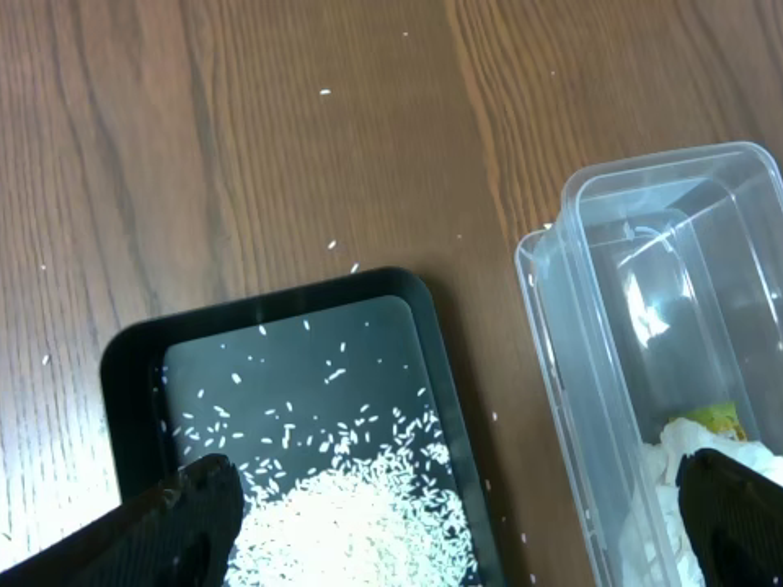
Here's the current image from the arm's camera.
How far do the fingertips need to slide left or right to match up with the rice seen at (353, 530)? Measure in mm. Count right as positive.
-62
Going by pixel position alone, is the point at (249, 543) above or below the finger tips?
below
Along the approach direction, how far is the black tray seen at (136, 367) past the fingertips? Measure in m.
0.19
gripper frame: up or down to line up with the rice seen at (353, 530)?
down
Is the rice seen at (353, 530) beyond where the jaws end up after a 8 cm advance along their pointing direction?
yes
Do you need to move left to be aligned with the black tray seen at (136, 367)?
yes
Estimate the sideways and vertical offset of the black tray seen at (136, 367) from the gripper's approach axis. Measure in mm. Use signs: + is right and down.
(-187, 102)
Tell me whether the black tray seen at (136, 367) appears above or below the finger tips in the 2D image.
above
